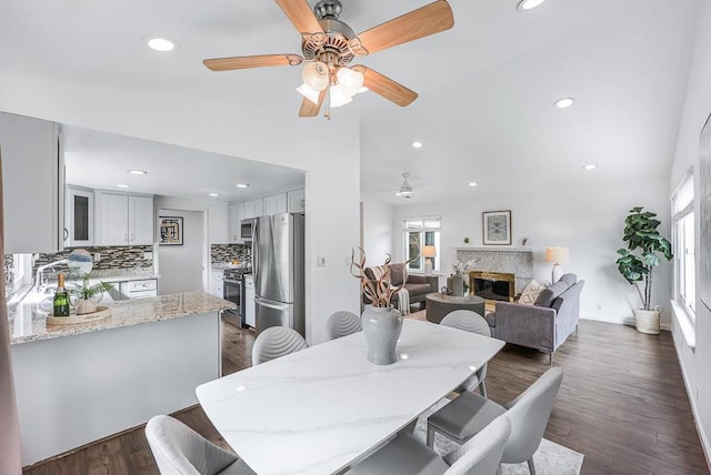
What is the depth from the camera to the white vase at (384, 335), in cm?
161.2
